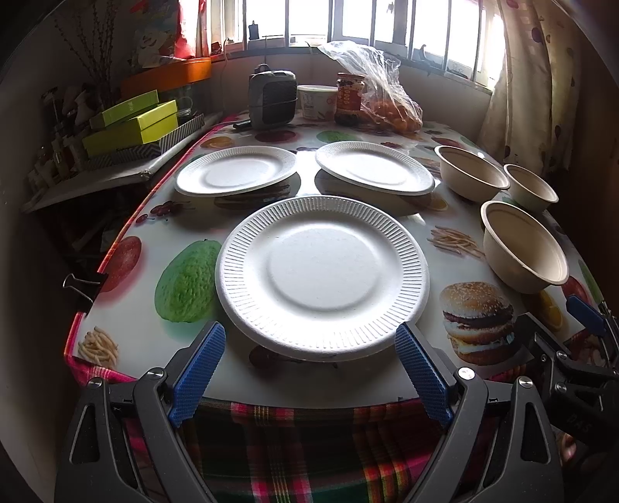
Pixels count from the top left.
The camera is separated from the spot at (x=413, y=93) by 61.7cm.
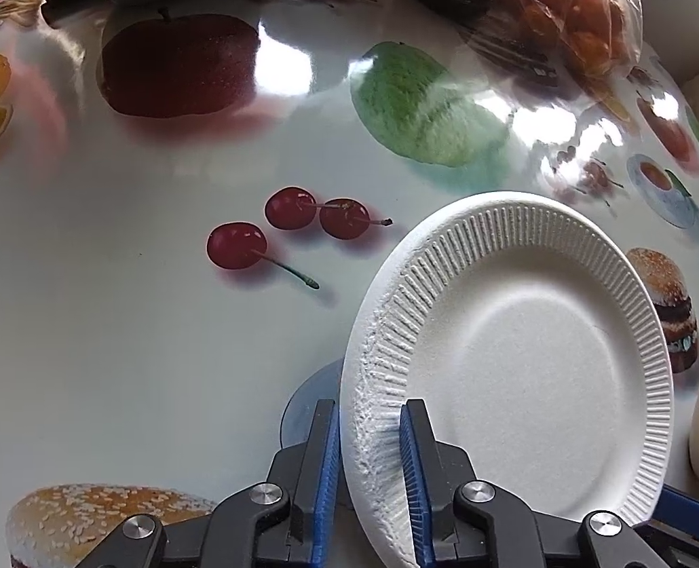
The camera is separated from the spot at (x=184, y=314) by 12.8cm.
